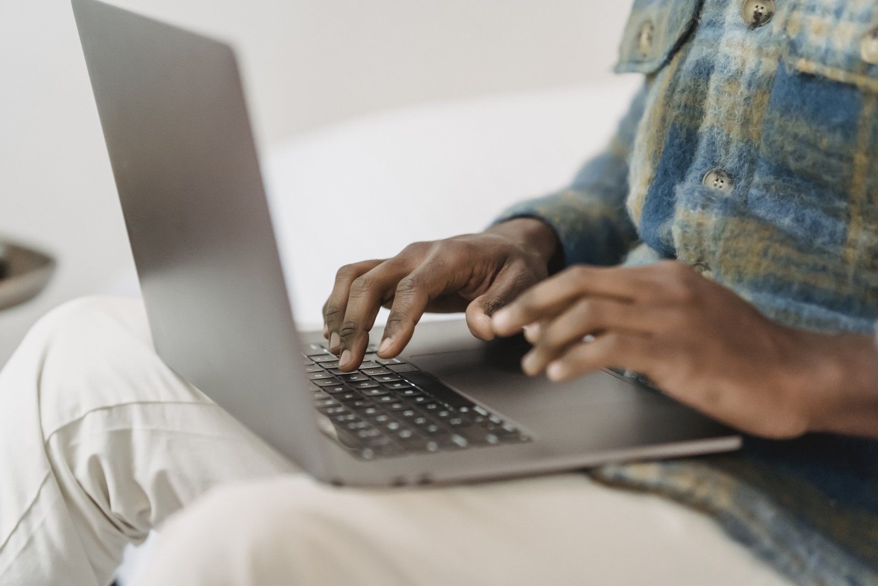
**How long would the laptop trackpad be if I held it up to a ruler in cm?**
16.4

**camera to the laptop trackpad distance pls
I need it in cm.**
77.3

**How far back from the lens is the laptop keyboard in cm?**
73.2

